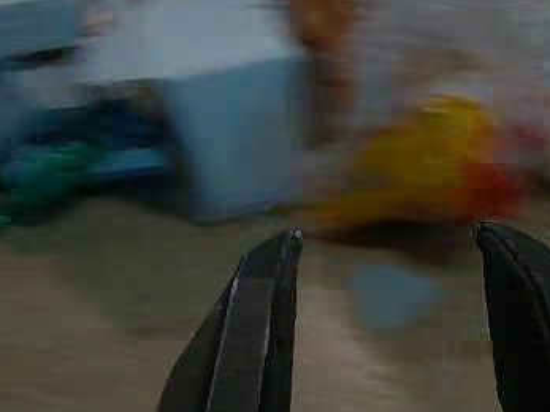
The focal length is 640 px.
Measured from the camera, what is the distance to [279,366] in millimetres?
84

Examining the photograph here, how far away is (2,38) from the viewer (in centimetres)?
36.5

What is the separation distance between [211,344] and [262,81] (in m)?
0.165

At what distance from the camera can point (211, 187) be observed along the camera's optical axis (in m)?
0.245

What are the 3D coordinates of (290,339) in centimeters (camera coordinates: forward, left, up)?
(9.2, -0.2, -1.8)

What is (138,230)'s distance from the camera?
24.3 cm

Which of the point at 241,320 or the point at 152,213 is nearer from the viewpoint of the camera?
the point at 241,320

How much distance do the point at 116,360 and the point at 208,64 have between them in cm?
10.2

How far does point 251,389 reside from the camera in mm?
73

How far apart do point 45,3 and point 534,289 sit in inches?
13.59

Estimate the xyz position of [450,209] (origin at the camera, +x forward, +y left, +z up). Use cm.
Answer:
(21.6, -6.0, -0.1)

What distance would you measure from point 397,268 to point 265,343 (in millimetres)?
137

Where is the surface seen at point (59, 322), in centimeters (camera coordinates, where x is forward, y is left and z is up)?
(21.1, 6.5, -3.5)

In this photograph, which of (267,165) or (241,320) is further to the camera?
(267,165)

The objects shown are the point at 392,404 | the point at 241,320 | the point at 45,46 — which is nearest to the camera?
the point at 241,320

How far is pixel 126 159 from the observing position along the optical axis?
26.2 centimetres

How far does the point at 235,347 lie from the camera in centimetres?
7.9

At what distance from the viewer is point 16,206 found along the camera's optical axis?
0.252 meters

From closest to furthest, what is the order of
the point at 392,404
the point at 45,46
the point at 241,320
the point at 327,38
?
1. the point at 241,320
2. the point at 392,404
3. the point at 327,38
4. the point at 45,46

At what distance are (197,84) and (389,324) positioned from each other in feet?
0.345

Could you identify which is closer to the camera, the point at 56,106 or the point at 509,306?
the point at 509,306

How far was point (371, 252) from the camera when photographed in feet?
0.711

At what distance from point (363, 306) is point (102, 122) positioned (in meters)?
0.133
